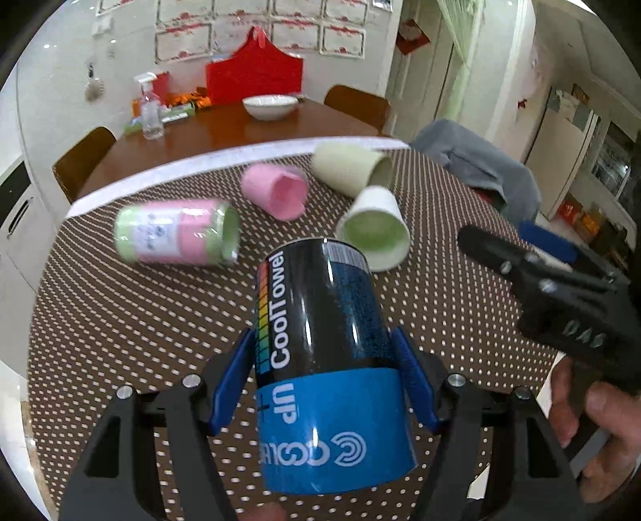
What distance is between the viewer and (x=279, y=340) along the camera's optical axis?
92 mm

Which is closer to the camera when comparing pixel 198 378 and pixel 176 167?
pixel 198 378

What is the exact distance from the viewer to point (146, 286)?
0.213 metres

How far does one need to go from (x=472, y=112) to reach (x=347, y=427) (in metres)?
2.430

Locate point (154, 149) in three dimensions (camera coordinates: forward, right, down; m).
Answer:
(0.464, -0.427, -0.303)

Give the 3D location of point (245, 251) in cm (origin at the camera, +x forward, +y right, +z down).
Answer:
(26.2, -8.4, -1.8)

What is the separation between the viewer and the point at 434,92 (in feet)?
5.356

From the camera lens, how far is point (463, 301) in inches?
9.73

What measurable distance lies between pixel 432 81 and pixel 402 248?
2304 millimetres

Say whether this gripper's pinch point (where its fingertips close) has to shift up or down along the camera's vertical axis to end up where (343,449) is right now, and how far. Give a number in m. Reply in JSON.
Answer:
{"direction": "down", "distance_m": 0.025}

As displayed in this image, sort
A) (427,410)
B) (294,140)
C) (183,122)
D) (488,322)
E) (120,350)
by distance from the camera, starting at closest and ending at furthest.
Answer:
(427,410) → (120,350) → (488,322) → (294,140) → (183,122)

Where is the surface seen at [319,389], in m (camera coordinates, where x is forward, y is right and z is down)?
(0.077, -0.001, 0.041)

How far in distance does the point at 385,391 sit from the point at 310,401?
0.029 m

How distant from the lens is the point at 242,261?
252 millimetres

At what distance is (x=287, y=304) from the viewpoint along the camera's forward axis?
9.9 centimetres

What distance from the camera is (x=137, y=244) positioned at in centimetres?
19.3

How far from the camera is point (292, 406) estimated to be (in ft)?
0.250

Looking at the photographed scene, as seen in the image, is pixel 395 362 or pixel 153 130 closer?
pixel 395 362

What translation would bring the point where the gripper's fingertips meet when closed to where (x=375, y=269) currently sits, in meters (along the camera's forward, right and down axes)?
(0.131, 0.057, -0.034)

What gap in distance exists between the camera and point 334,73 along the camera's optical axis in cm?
105.2

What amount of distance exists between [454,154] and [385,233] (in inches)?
25.39

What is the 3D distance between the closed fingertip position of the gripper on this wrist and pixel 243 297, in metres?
0.118

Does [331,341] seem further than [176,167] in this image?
No

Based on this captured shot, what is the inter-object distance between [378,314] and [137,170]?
55.2cm

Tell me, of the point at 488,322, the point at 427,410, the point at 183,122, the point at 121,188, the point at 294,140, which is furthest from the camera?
the point at 183,122

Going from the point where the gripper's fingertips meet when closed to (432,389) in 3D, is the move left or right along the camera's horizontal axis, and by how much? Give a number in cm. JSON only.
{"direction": "right", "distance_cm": 3.8}

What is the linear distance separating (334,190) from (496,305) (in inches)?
11.06
